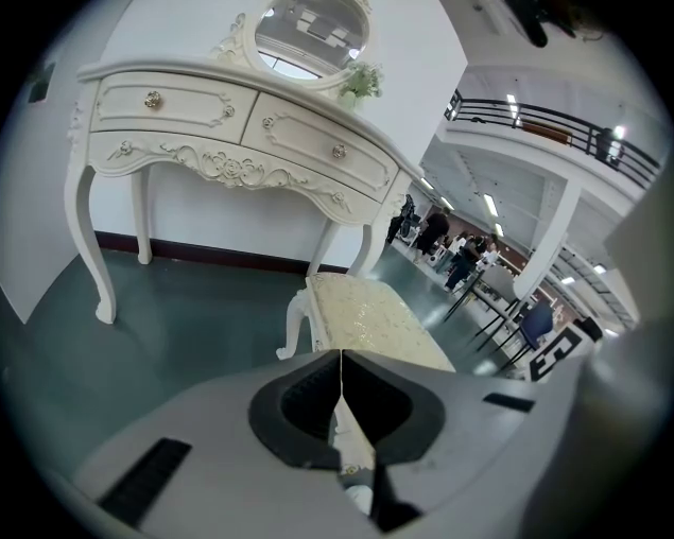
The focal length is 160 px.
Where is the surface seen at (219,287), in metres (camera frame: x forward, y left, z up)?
(0.692, 0.589, -0.088)

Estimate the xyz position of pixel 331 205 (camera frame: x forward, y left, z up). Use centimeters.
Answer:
(39.2, 1.4, 16.5)

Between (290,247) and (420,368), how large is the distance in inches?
36.99

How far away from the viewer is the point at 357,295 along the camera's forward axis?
33.1cm

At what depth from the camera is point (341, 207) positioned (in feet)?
1.319

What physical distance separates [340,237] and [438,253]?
427.0 cm

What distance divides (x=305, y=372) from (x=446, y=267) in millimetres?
4807

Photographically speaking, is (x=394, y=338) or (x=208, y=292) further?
(x=208, y=292)

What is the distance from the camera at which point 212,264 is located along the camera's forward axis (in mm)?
771

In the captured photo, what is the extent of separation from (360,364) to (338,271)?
110.8 centimetres

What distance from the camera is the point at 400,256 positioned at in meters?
2.982

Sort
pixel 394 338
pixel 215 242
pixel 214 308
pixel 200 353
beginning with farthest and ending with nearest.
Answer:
pixel 215 242 → pixel 214 308 → pixel 200 353 → pixel 394 338

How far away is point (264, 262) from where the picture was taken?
2.971 ft

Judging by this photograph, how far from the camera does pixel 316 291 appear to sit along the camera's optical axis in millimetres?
319

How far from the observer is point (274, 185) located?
323mm

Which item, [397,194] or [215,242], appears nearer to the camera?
[397,194]

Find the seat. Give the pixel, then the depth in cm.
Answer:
(364, 319), 27.5 cm

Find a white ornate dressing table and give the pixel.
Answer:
(230, 134)

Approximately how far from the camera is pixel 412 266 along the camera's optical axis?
272.2 cm
